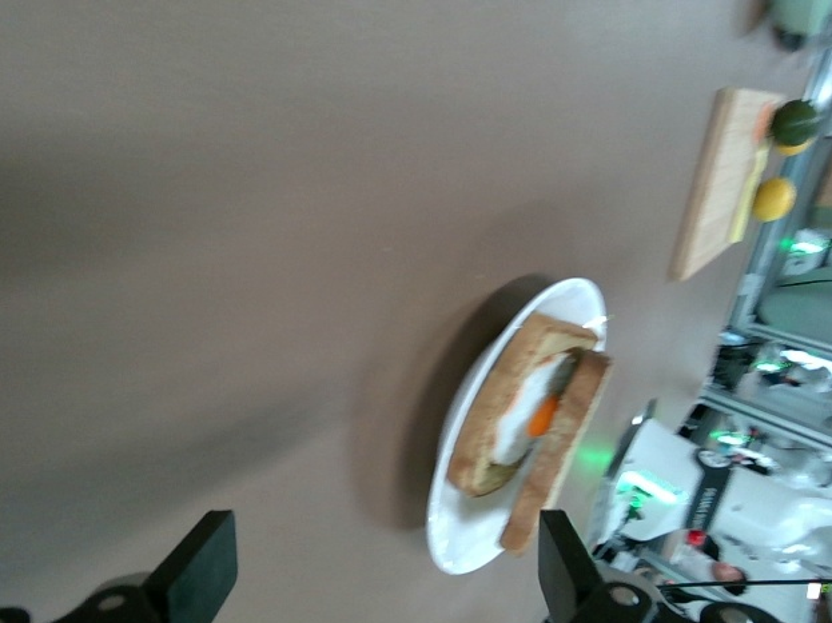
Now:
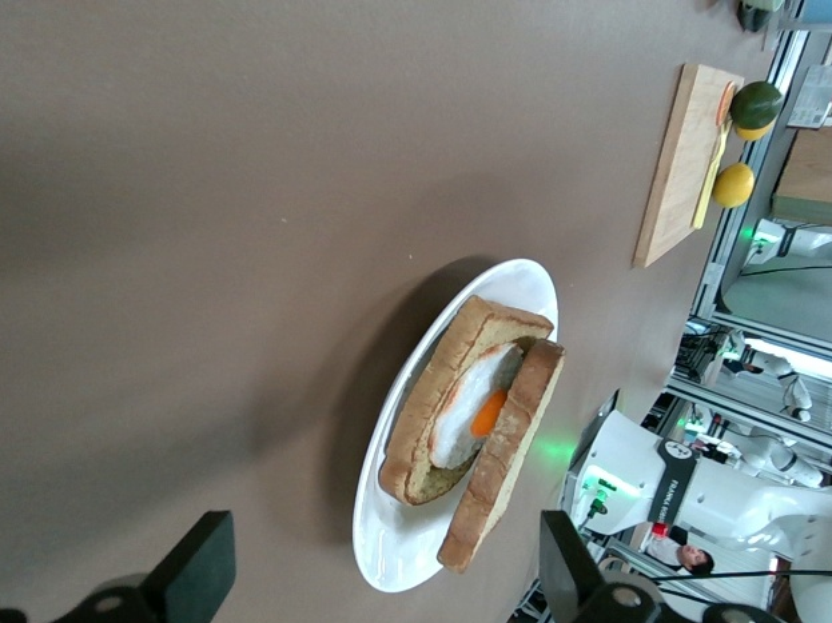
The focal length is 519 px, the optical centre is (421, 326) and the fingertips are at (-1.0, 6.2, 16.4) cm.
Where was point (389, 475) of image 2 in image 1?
[454, 469]
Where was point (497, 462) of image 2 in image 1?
[552, 459]
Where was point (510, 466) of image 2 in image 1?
[563, 463]
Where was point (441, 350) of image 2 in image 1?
[504, 358]
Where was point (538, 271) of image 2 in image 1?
[591, 288]
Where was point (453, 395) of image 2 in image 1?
[512, 398]
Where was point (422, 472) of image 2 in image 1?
[482, 467]
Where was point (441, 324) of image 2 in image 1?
[506, 337]
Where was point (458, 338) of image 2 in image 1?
[519, 348]
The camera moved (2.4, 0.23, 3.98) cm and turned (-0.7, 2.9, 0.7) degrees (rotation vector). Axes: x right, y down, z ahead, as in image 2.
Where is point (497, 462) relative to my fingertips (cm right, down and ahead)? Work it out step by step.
In image 1: (552, 459)
Lens distortion: small
Without the rotation = (552, 459) rotated by (0.7, -2.9, -0.7) degrees = (526, 449)
Parallax in x = 526 - 497 = 29 px
Pixels from centre = 526 - 421 = 105 px
Depth = (focal length × move right - pixels from centre × move ahead) / parallax = (519 × 2.4 - 105 × 3.98) / 29 = (1245.6 - 417.9) / 29 = 827.7 / 29 = 28.5 cm
Right of the camera = (x - centre x) × depth / focal length = (497 - 421) × 28.5 / 519 = 4.2 cm
Down from the camera = (y - centre y) × depth / focal length = (462 - 326) × 28.5 / 519 = 7.5 cm
Offset = (right, down, depth) - fingertips = (4.2, 7.5, 28.5) - (-1.0, 6.2, 16.4) = (5.2, 1.3, 12.1) cm
Between the fingers? no
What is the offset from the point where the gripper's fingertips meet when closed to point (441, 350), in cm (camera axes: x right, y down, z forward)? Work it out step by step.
In image 1: (504, 358)
Lens distortion: small
Without the rotation = (504, 358) rotated by (0.7, -2.9, -0.7) degrees = (478, 351)
Parallax in x = 478 - 441 = 37 px
Pixels from centre = 478 - 421 = 57 px
Depth = (focal length × move right - pixels from centre × move ahead) / parallax = (519 × 2.4 - 57 × 3.98) / 37 = (1245.6 - 226.86) / 37 = 1018.74 / 37 = 27.5 cm
Right of the camera = (x - centre x) × depth / focal length = (441 - 421) × 27.5 / 519 = 1.1 cm
Down from the camera = (y - centre y) × depth / focal length = (350 - 326) × 27.5 / 519 = 1.3 cm
Offset = (right, down, depth) - fingertips = (1.1, 1.3, 27.5) - (-1.0, 6.2, 16.4) = (2.1, -4.9, 11.1) cm
Between the fingers? no
